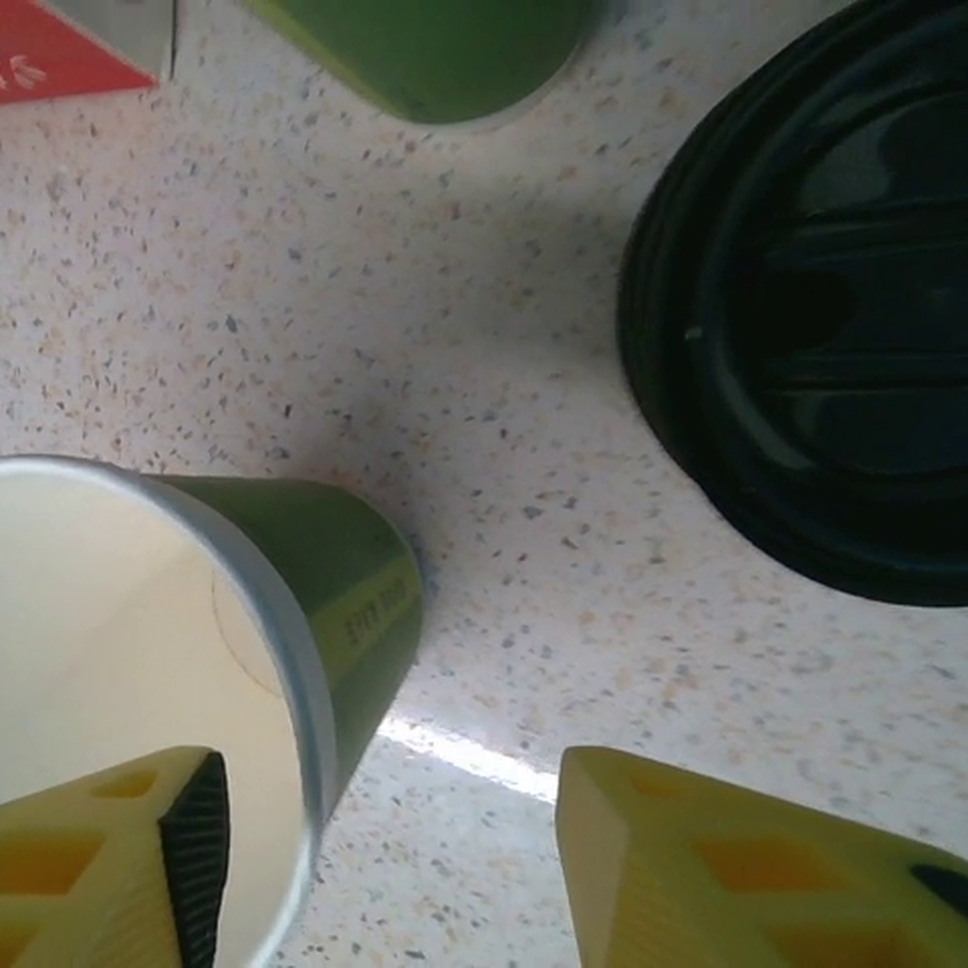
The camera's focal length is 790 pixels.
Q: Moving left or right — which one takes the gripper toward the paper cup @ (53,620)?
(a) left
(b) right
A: a
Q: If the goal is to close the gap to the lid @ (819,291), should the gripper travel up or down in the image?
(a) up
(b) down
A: a
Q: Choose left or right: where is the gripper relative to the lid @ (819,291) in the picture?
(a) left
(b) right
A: a
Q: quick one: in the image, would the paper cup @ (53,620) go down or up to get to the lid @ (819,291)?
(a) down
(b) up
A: b
